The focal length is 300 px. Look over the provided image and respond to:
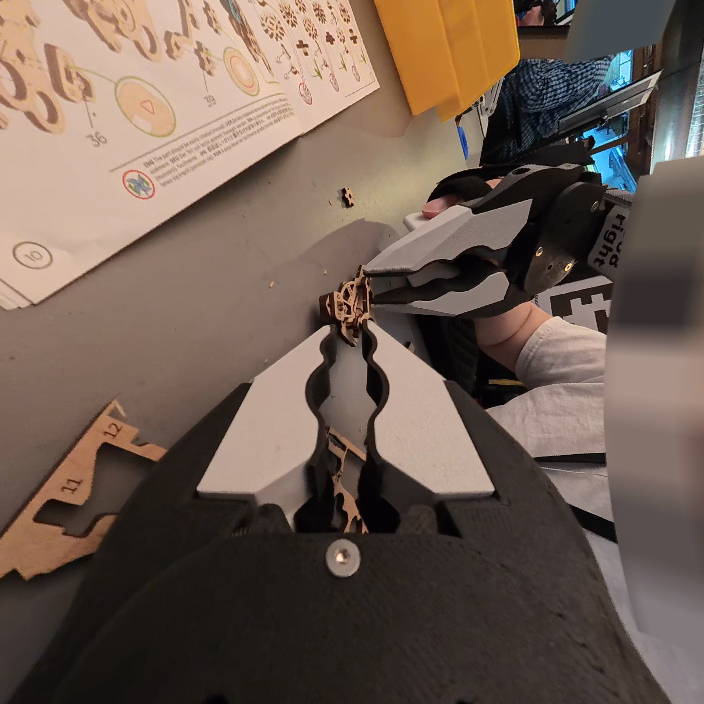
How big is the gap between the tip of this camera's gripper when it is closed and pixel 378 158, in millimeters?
170

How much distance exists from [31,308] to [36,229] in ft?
0.06

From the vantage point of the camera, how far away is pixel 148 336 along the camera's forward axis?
0.09 metres

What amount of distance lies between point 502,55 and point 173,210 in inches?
13.09

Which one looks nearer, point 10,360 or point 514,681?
point 514,681

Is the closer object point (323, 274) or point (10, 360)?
point (10, 360)

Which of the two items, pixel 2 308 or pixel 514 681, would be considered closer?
pixel 514 681

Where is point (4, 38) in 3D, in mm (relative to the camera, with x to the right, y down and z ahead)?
(-79, -71, 67)

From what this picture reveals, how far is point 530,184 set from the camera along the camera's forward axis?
160 mm

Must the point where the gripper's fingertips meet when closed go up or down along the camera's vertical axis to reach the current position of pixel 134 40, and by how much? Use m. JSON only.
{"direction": "up", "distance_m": 0.076}

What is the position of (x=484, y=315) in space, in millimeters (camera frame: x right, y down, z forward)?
(95, -26, 211)

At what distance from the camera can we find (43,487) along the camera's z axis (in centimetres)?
6.6

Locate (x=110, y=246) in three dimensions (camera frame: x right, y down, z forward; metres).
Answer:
(-0.067, -0.029, 0.083)

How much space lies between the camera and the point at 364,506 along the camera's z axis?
168 millimetres

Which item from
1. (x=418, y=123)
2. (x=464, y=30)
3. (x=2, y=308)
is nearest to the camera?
(x=2, y=308)

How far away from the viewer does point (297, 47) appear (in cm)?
16.2

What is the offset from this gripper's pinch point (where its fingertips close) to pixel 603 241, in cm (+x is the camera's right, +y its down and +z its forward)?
(16.5, -5.8, 4.0)

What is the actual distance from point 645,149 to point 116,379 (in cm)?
751.4

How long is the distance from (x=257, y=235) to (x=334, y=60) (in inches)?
6.41

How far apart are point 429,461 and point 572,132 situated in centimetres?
188.6

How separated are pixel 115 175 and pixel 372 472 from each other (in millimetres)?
108

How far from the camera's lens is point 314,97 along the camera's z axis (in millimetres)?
171

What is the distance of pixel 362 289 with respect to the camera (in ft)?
0.55

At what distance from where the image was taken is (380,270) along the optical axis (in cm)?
16.3

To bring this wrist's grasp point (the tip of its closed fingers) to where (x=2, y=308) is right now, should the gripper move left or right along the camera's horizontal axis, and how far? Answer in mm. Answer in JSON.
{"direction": "left", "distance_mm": 78}

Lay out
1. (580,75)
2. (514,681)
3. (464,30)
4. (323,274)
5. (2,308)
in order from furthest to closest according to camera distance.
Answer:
(580,75) > (464,30) > (323,274) > (2,308) > (514,681)

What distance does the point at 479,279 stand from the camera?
0.622 feet
